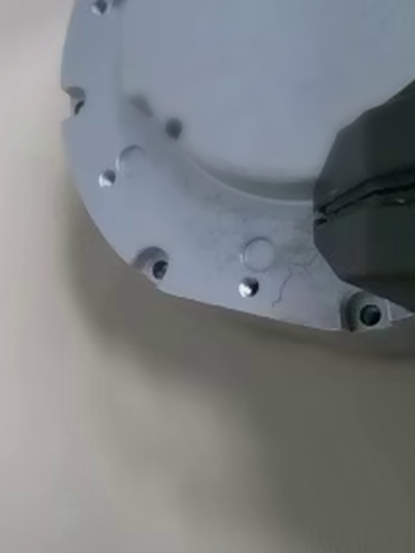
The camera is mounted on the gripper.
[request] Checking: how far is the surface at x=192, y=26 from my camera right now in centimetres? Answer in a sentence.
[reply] From the viewpoint of this photo, the surface at x=192, y=26 is 12.5 cm away.
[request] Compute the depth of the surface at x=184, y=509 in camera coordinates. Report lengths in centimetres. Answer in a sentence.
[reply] Along the camera's viewing axis, the surface at x=184, y=509 is 12.3 cm out.
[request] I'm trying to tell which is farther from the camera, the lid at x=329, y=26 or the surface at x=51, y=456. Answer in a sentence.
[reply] Of the pair the lid at x=329, y=26 and the surface at x=51, y=456, the one farther out is the surface at x=51, y=456.
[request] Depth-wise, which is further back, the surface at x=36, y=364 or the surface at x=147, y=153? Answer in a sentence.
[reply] Seen from the camera, of the surface at x=36, y=364 and the surface at x=147, y=153 the further one is the surface at x=36, y=364.
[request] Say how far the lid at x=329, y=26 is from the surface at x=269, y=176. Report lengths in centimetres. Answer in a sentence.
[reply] The segment joining the lid at x=329, y=26 and the surface at x=269, y=176 has a length of 2.4 cm.
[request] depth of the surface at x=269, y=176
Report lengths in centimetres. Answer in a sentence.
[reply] The surface at x=269, y=176 is at a depth of 11.2 cm.
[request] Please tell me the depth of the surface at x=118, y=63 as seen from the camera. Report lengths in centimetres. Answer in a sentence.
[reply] The camera is separated from the surface at x=118, y=63 by 13.4 cm.
